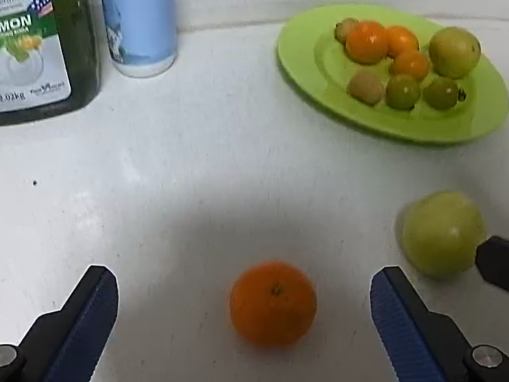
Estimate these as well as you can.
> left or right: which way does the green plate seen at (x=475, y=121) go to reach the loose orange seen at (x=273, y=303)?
Left
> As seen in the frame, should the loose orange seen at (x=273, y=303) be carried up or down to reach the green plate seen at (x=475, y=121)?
Up
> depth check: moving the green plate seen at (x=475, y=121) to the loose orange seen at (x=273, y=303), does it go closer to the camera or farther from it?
Closer
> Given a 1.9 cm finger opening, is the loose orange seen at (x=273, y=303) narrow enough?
No
